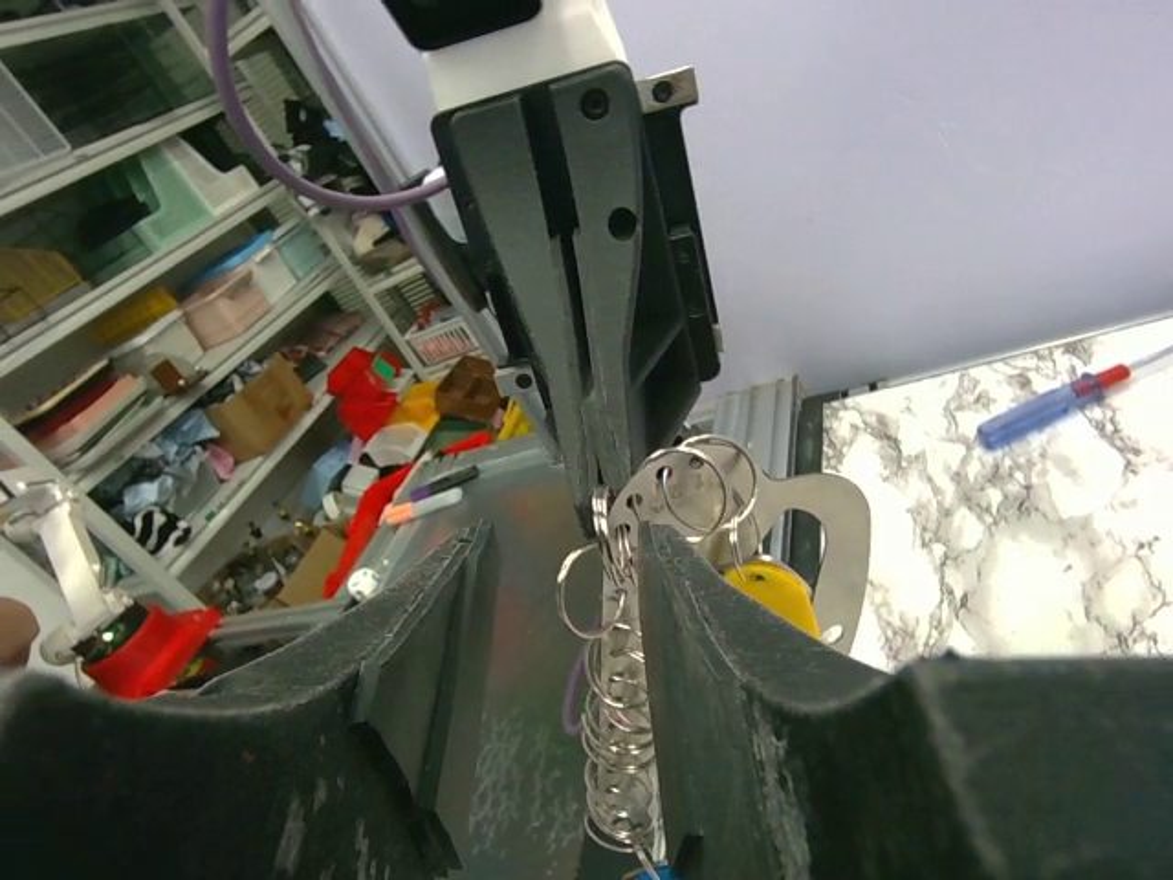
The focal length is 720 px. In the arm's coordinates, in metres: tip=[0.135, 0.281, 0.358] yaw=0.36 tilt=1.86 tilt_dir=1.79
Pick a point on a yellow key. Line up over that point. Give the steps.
Yellow key: pixel (767, 582)
Going straight down, the gripper lands at: (629, 641)
Gap right in the picture: about 0.034 m
Gap up in the picture: about 0.010 m
Picture right, in the arm's axes = (cos(yaw), sin(yaw)) = (cos(0.36), sin(0.36)) = (0.936, 0.352)
Picture up, in the arm's axes = (-sin(yaw), cos(yaw)) = (-0.352, 0.936)
Move = gap right * picture right + gap up * picture up = 0.034 * (0.936, 0.352) + 0.010 * (-0.352, 0.936) = (0.028, 0.021) m
Goal = tip + move = (0.135, 0.281) + (0.028, 0.021) = (0.163, 0.302) m
Length of the move = sqrt(0.028^2 + 0.021^2) = 0.035 m
Lined up before moving (within 0.02 m)? 0.035 >= 0.02, so no
